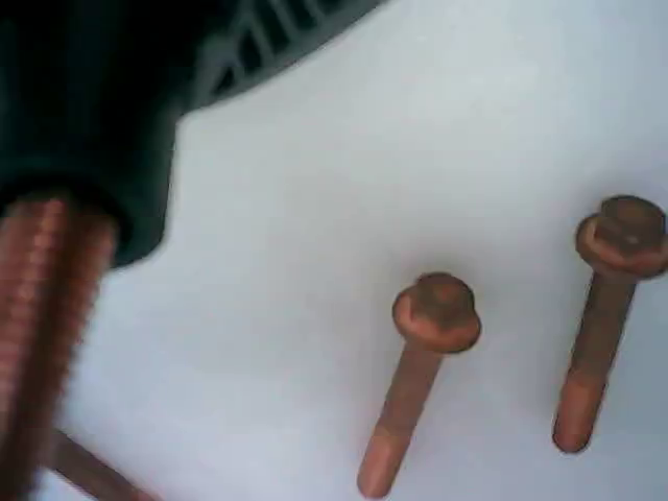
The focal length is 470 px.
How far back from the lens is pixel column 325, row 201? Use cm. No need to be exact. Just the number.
12
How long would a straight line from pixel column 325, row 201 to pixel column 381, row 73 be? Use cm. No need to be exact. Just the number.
3
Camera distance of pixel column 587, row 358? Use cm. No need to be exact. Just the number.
12
